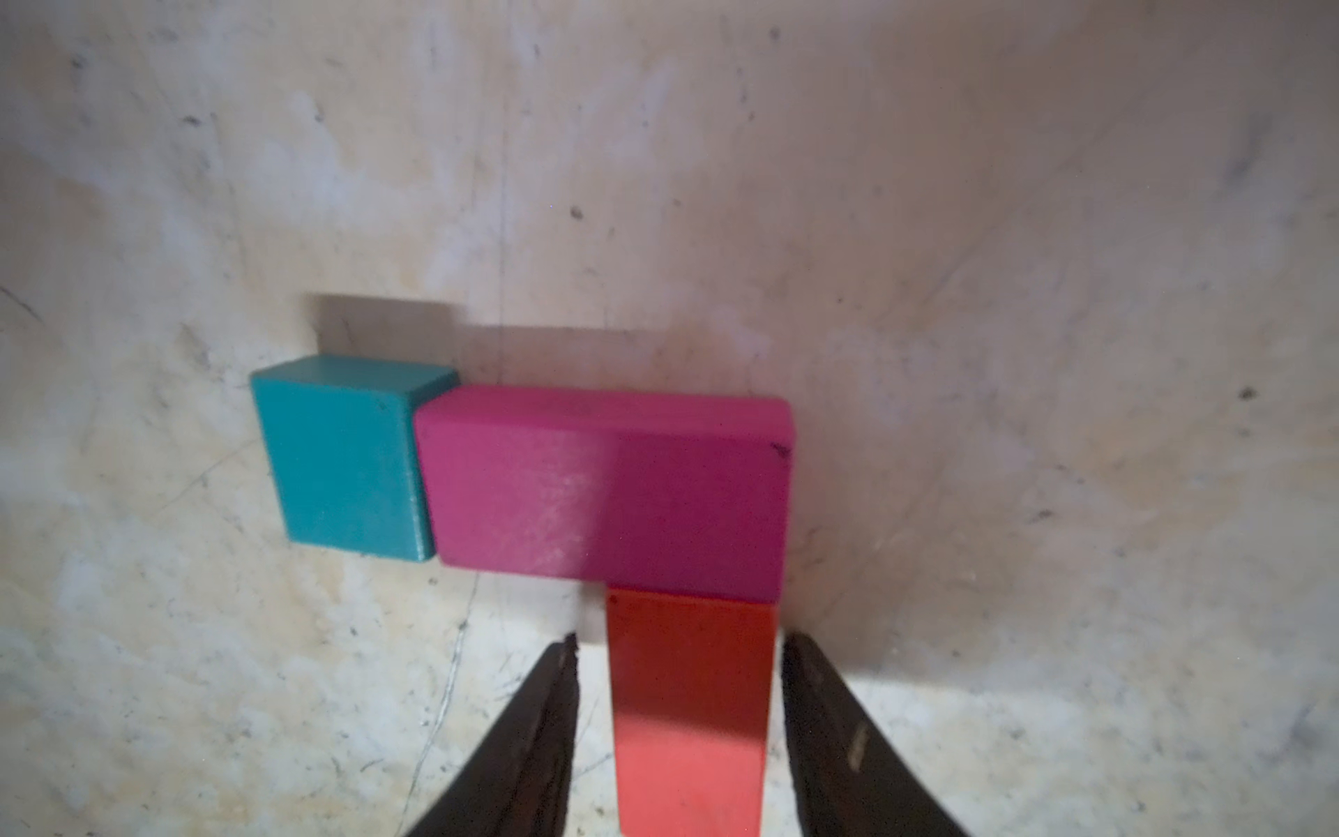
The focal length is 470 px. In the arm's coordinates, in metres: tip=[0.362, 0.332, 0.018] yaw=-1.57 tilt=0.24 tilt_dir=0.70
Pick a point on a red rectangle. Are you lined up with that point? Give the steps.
Red rectangle: pixel (687, 711)
Spot straight below the gripper: (673, 681)
Error right in the image ≈ 0.003 m
Error up in the image ≈ 0.001 m
Image right, in the arm's axes = (cos(yaw), sin(yaw)) = (cos(-1.57), sin(-1.57)) = (0.001, -1.000)
Image up, in the arm's axes = (-sin(yaw), cos(yaw)) = (1.000, 0.001)
Move = error right × image right + error up × image up = 0.003 × (0.001, -1.000) + 0.001 × (1.000, 0.001) = (0.001, -0.003) m
Target = tip + move = (0.362, 0.332) + (0.001, -0.003) = (0.363, 0.329) m
Distance to move = √(0.001² + (-0.003)²) = 0.003 m
Lined up (within 0.02 m)? 0.003 < 0.02, so yes
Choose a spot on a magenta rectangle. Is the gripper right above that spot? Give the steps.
Magenta rectangle: pixel (609, 493)
Spot straight below the gripper: (673, 681)
Error right in the image ≈ -0.010 m
Error up in the image ≈ 0.042 m
Image right, in the arm's axes = (cos(yaw), sin(yaw)) = (cos(-1.57), sin(-1.57)) = (0.001, -1.000)
Image up, in the arm's axes = (-sin(yaw), cos(yaw)) = (1.000, 0.001)
Move = error right × image right + error up × image up = -0.010 × (0.001, -1.000) + 0.042 × (1.000, 0.001) = (0.042, 0.010) m
Target = tip + move = (0.362, 0.332) + (0.042, 0.010) = (0.404, 0.342) m
Distance to move = √(0.042² + 0.010²) = 0.043 m
Lined up (within 0.02 m)? 0.043 ≥ 0.02, so no
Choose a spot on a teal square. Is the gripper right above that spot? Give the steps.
Teal square: pixel (348, 460)
Spot straight below the gripper: (673, 681)
Error right in the image ≈ -0.056 m
Error up in the image ≈ 0.044 m
Image right, in the arm's axes = (cos(yaw), sin(yaw)) = (cos(-1.57), sin(-1.57)) = (0.001, -1.000)
Image up, in the arm's axes = (-sin(yaw), cos(yaw)) = (1.000, 0.001)
Move = error right × image right + error up × image up = -0.056 × (0.001, -1.000) + 0.044 × (1.000, 0.001) = (0.044, 0.056) m
Target = tip + move = (0.362, 0.332) + (0.044, 0.056) = (0.406, 0.388) m
Distance to move = √(0.044² + 0.056²) = 0.071 m
Lined up (within 0.02 m)? 0.071 ≥ 0.02, so no
